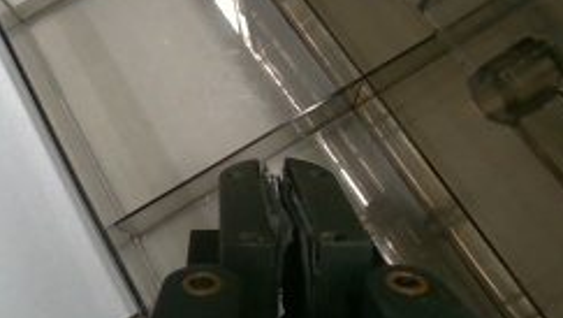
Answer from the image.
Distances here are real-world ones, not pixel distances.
- How far apart, point to point, are point [531, 96] and point [304, 142]?
- ~2.4 in
- Camera distance of point [304, 142]?
- ~5.2 in
- how far apart point [385, 119] and point [5, 117]
- ~4.0 in
- Point [531, 96] and point [385, 119]: which one is nearer to the camera?
- point [531, 96]
